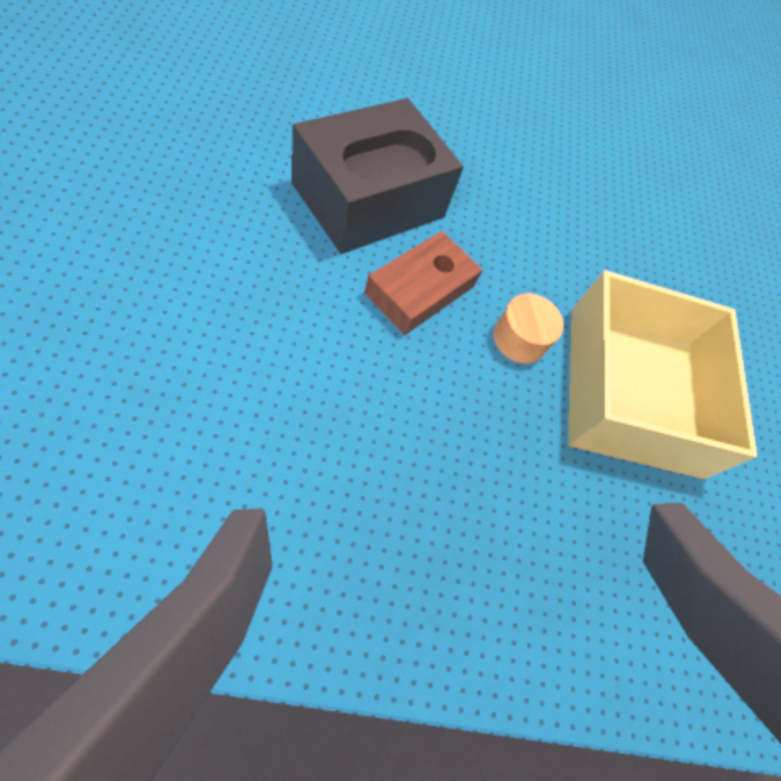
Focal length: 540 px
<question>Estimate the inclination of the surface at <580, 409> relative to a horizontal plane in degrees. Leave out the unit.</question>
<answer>90</answer>
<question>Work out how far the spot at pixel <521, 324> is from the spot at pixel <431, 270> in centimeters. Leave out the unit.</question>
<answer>7.2</answer>
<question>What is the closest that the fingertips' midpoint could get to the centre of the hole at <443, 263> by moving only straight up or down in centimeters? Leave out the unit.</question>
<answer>21.9</answer>
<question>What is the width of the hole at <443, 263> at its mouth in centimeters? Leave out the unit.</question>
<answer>1.5</answer>
